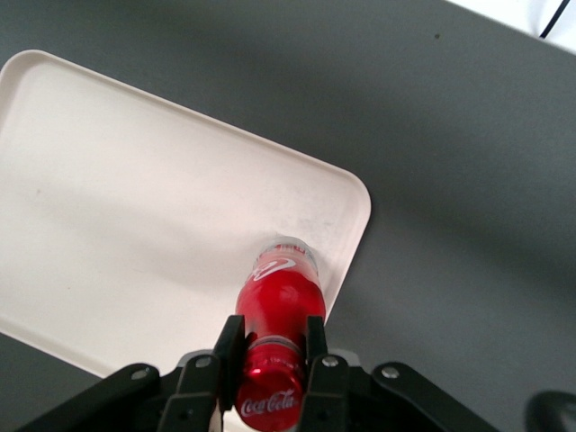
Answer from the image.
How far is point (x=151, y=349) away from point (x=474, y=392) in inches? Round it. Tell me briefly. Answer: About 12 in apart.
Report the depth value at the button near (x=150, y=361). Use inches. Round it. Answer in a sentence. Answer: This photo doesn't show any button.
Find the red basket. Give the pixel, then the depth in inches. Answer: I can't see the red basket here.
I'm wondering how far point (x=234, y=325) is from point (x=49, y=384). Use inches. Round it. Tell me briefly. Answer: approx 12 in
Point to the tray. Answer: (x=136, y=207)
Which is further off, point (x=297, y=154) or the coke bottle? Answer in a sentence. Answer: That's point (x=297, y=154).
